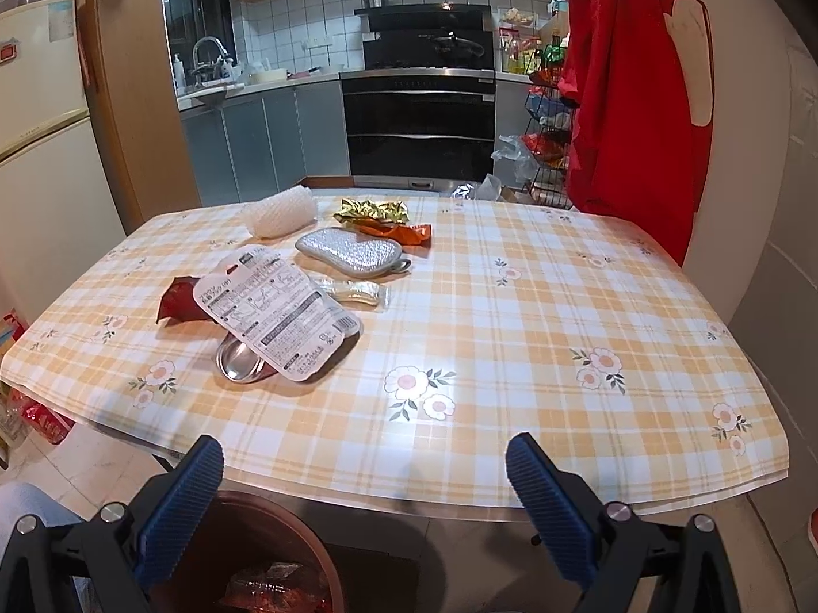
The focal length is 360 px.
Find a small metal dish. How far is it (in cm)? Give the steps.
Position in the image: (239, 366)
Opposite edges: (228, 380), (252, 351)
Size in pixels = √((252 − 228)² + (380 − 351)²) = 38 px
Real size ≈ 3.6 cm
Distance = focal length × real size ÷ size in pixels = 360 × 3.6 ÷ 38 = 34.1 cm
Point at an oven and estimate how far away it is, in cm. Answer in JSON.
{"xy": [417, 121], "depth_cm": 177.8}
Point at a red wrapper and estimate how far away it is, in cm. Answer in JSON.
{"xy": [178, 302], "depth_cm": 38.7}
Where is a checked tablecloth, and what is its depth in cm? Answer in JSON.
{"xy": [538, 328], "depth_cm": 35.2}
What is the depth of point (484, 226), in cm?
54.4
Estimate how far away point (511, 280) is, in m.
0.422
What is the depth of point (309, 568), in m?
0.414
